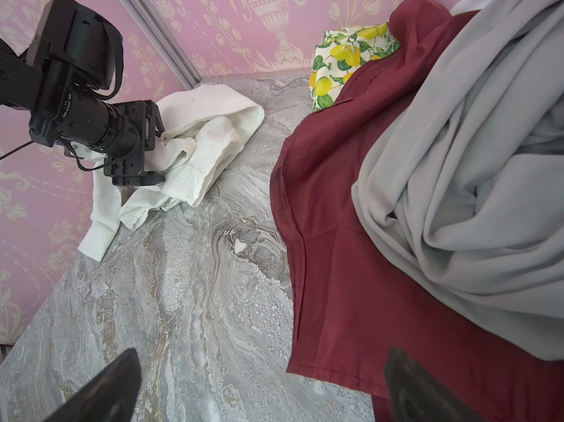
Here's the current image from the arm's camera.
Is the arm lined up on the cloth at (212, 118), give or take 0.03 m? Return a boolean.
False

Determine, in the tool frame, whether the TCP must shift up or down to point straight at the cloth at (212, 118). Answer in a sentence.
To aim directly at the cloth at (212, 118), the end effector must shift, in its own frame, up.

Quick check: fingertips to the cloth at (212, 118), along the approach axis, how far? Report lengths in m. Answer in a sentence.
Along the tool axis, the cloth at (212, 118) sits beyond the tool tip by 0.399 m.

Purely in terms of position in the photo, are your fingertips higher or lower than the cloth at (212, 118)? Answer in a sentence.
The fingertips are lower in the photo.

